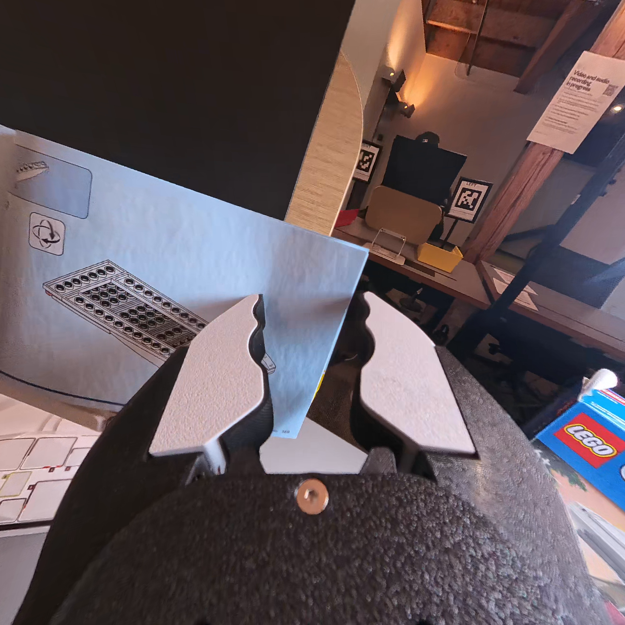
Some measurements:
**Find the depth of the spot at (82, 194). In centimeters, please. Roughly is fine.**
around 12 cm

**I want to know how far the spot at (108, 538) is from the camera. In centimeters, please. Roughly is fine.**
around 5 cm

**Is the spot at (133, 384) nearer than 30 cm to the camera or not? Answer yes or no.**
yes

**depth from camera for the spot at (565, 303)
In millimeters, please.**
around 1464 mm

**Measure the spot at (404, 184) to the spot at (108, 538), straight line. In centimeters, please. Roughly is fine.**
around 139 cm

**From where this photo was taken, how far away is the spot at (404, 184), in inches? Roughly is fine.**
around 47 in

